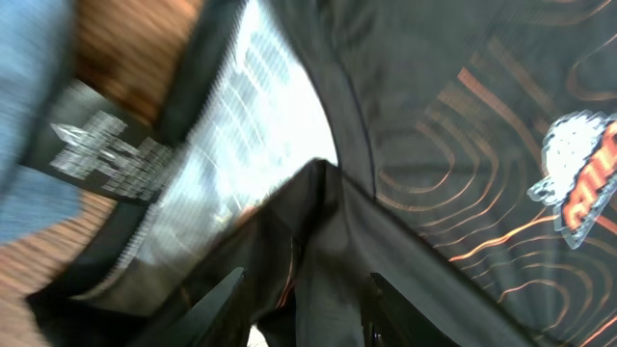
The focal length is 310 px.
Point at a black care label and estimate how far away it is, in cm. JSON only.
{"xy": [97, 149], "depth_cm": 9.7}
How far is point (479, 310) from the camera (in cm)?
17.3
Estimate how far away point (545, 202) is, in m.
0.175
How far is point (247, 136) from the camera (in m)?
0.143
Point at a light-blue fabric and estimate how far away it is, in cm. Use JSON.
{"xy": [40, 201], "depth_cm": 9.4}
